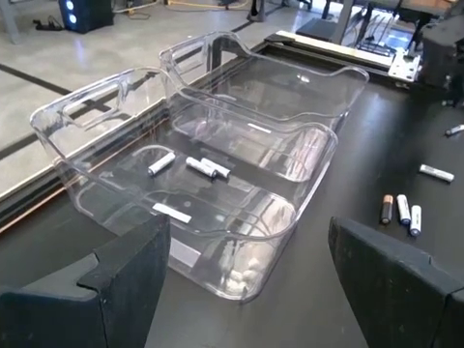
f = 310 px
<question>If the image were wrongly displayed as its mirror image, which way would one look from the white AAA battery near x=166, y=159 to find the copper-tipped battery near x=388, y=199, right or left?</question>
<answer>Left</answer>
<question>Which should a helper touch first if told to work through the objects from right to left in this photo, the white AAA battery near x=166, y=159 or the copper-tipped battery near x=388, y=199?</question>
<answer>The copper-tipped battery</answer>
